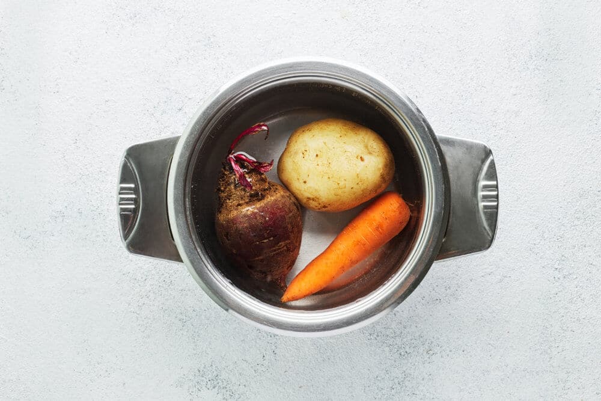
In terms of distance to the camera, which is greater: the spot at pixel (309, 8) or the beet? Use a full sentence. Checking the spot at pixel (309, 8) against the beet, the farther from the camera turns out to be the spot at pixel (309, 8).
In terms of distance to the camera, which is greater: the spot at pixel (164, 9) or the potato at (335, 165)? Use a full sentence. Checking the spot at pixel (164, 9) against the potato at (335, 165), the farther from the camera turns out to be the spot at pixel (164, 9).
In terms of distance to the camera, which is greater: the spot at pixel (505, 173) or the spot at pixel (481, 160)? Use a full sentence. Checking the spot at pixel (505, 173) against the spot at pixel (481, 160), the farther from the camera turns out to be the spot at pixel (505, 173).
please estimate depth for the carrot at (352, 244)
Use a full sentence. The range from the camera to the carrot at (352, 244) is 60.1 centimetres.
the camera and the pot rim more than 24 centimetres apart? yes
